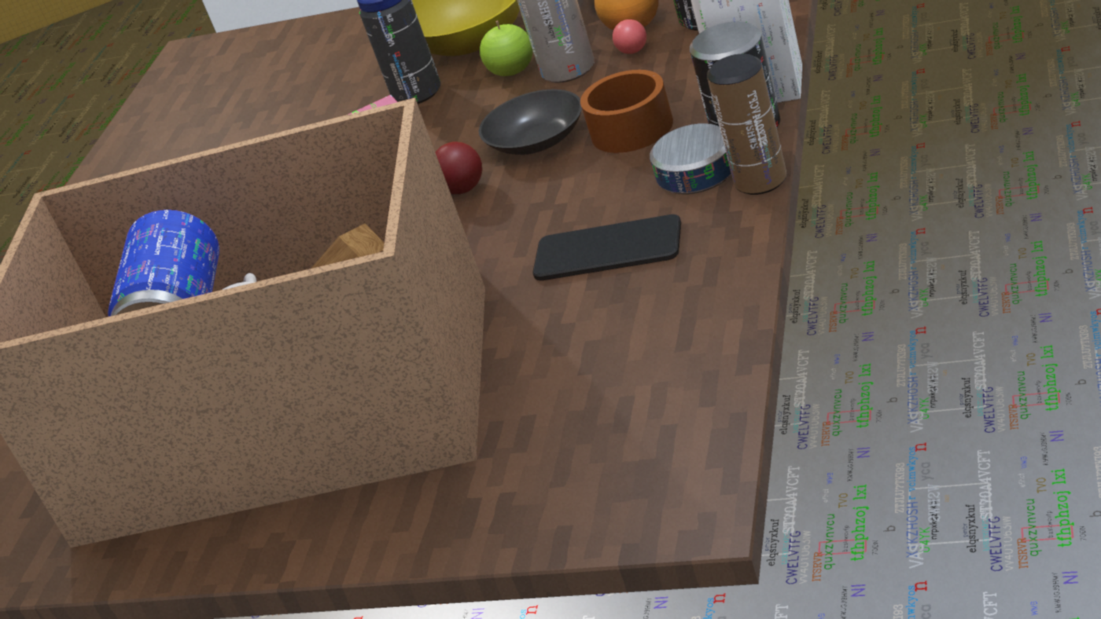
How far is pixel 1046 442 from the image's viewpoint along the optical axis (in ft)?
7.88

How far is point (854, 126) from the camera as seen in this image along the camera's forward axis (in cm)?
323.2

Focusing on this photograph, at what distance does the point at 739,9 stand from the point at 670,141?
6.12 inches

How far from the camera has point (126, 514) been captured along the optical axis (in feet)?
4.81

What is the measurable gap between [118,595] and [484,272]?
482mm

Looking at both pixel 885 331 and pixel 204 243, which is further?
pixel 885 331

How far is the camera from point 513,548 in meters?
1.33

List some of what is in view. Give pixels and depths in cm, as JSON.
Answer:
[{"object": "ball", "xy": [459, 166], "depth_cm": 176.5}]

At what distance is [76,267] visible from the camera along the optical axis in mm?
1610

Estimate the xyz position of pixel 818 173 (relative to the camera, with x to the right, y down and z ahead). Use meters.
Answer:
(0.505, -0.256, 3.132)

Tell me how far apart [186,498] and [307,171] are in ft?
1.06

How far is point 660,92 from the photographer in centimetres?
176.6

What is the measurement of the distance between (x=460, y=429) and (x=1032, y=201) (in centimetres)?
175.1

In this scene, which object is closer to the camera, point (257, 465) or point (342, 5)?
point (257, 465)

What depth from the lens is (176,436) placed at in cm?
141.4

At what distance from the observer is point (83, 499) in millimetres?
1455

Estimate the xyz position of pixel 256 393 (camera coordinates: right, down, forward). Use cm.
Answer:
(-24.5, 7.0, 138.7)

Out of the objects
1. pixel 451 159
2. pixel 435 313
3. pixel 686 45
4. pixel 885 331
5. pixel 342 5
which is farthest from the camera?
pixel 342 5
